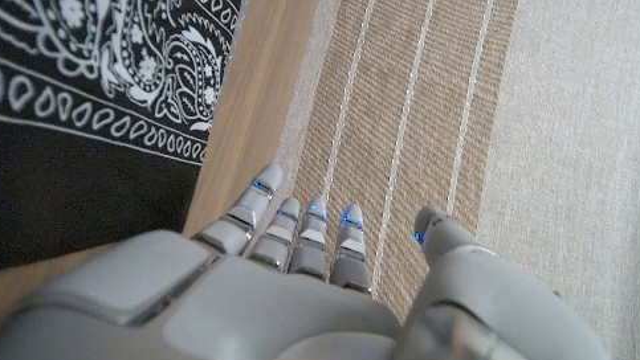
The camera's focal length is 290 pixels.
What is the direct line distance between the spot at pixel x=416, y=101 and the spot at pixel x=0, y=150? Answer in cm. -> Approximately 51.9 centimeters
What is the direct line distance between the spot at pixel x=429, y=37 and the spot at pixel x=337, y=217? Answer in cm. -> Approximately 35.3 centimeters
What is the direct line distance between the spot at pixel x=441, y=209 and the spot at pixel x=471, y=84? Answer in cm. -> Approximately 22.3 centimeters
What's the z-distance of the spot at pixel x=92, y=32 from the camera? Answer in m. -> Approximately 0.129 meters
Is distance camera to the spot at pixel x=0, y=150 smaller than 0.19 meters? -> Yes
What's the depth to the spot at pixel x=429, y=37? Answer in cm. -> Approximately 54.8 centimeters
